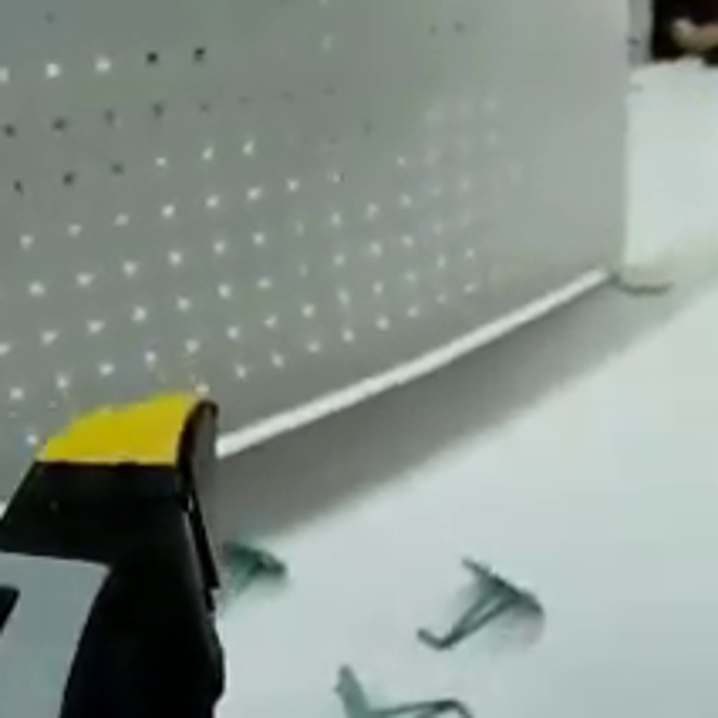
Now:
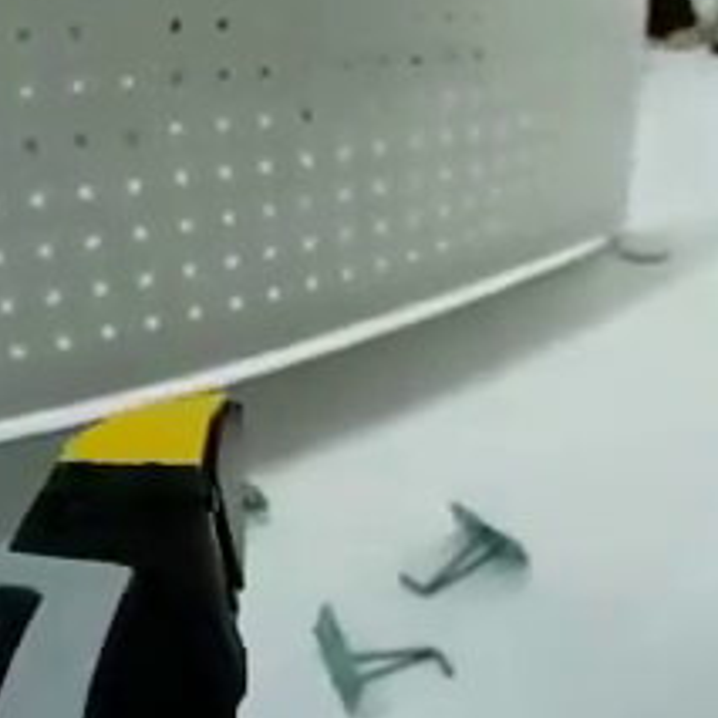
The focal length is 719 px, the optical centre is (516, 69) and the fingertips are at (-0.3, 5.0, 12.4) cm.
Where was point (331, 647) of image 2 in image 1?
[353, 704]
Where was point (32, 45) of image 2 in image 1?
[18, 138]
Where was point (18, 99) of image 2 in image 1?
[10, 191]
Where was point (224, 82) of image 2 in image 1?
[211, 158]
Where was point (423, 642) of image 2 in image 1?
[443, 694]
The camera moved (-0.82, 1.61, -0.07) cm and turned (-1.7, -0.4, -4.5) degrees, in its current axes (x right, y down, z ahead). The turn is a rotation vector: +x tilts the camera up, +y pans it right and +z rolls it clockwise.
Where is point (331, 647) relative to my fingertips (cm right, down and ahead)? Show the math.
Same point in image 1: (353, 704)
Lens distortion: too large to triangulate
Depth by eye: about 18.0 cm
Right of the camera: about -6.3 cm
Down from the camera: about 19.8 cm
From the fingertips = (right, down, depth) - fingertips = (-6.3, 19.8, 18.0) - (-0.3, 5.0, 12.4) = (-6.0, 14.8, 5.6) cm
Between the fingers? no
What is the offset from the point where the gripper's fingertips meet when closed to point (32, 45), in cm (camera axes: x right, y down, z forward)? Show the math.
Same point in image 1: (18, 138)
Lens distortion: too large to triangulate
Depth by eye: about 26.8 cm
Right of the camera: about -21.7 cm
Down from the camera: about -1.1 cm
From the fingertips = (right, down, depth) - fingertips = (-21.7, -1.1, 26.8) - (-0.3, 5.0, 12.4) = (-21.4, -6.1, 14.4) cm
Between the fingers? no
